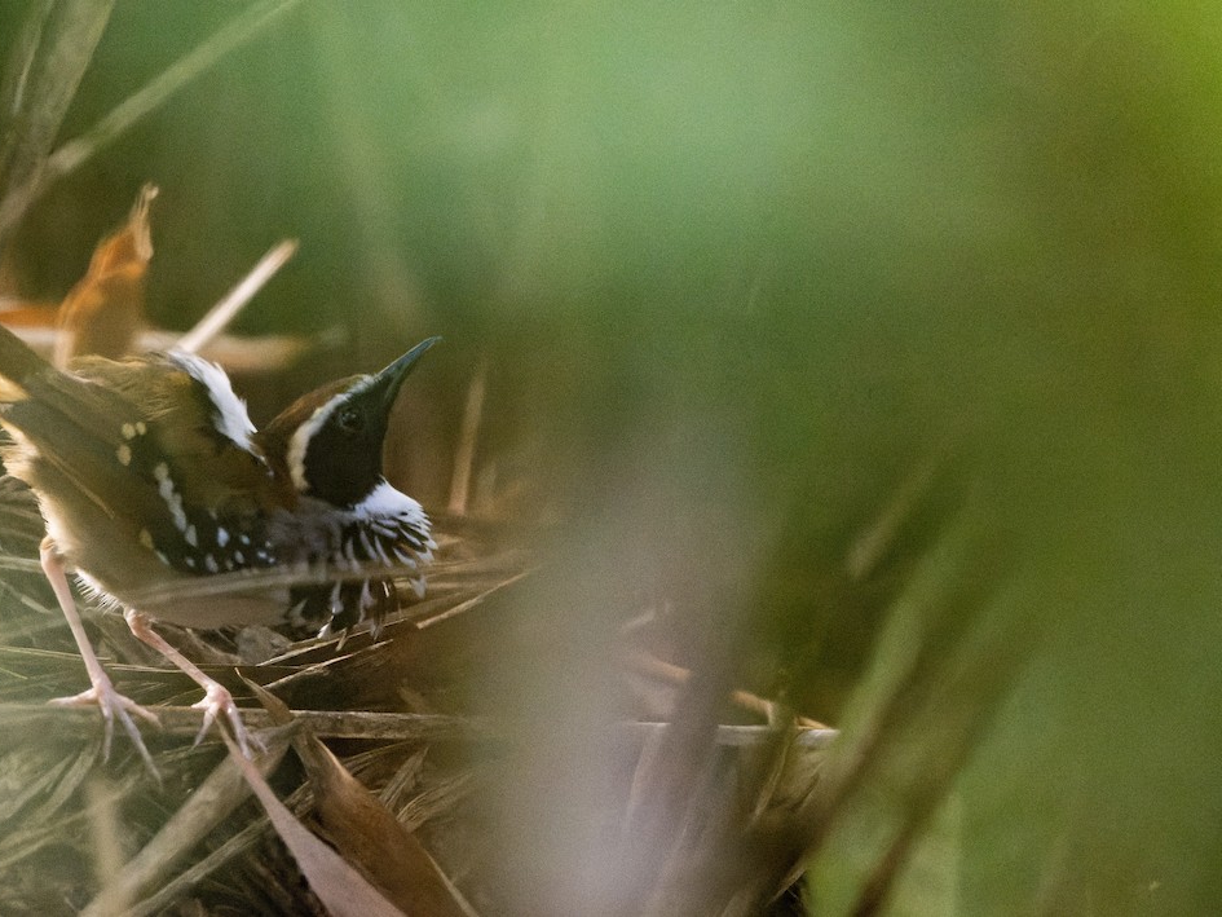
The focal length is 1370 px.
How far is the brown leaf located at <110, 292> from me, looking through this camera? About 0.243 m.
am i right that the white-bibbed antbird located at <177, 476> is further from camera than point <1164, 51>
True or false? True.
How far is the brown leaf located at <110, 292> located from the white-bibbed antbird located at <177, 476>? About 0.038 m.
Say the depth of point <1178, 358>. About 0.221 m.
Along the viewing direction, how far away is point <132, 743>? About 0.238 m.
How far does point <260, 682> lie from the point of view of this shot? About 0.255 m.
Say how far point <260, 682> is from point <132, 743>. About 0.027 m.
